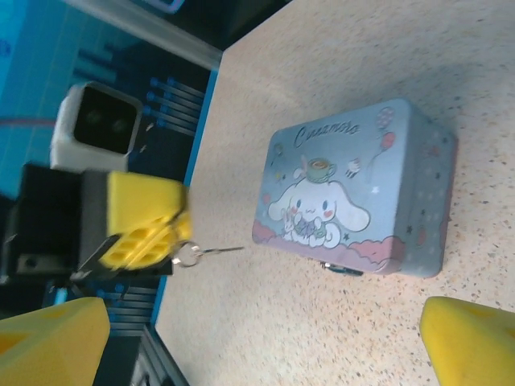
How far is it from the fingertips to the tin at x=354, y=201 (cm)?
The gap from the gripper tips to the tin at x=354, y=201 is around 16.8 cm.
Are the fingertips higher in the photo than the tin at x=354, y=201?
No.
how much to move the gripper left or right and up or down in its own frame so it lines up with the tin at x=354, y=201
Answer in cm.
The in-plane displacement from the gripper axis to the tin at x=354, y=201 amounts to 7.1 cm right and 3.8 cm down.
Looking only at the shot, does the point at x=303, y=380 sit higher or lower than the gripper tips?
In the shot, the point at x=303, y=380 appears lower than the gripper tips.
